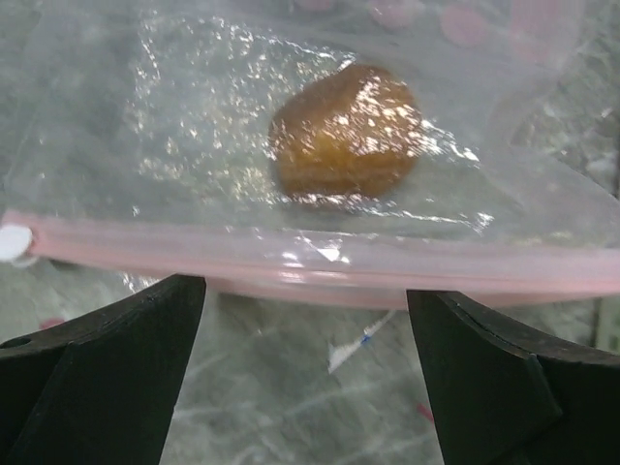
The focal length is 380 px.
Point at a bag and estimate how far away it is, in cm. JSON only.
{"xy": [142, 174], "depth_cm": 17.6}
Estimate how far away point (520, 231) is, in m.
0.190
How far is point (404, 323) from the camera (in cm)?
17.8
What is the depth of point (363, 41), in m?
0.198
